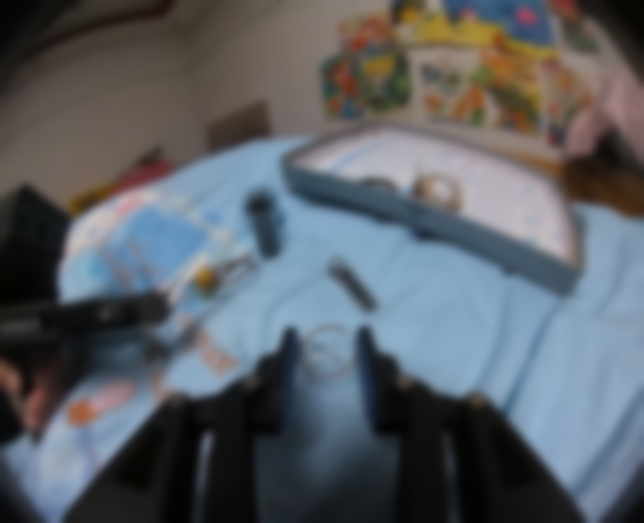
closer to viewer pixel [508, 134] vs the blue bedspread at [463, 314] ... The blue bedspread at [463, 314].
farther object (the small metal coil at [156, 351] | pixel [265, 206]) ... Pixel [265, 206].
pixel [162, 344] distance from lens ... 14.8cm.
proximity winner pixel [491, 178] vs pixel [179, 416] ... Pixel [179, 416].
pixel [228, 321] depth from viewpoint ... 16.3cm.
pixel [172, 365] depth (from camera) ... 13.3cm.
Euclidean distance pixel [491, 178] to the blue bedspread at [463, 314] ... 26.5cm.
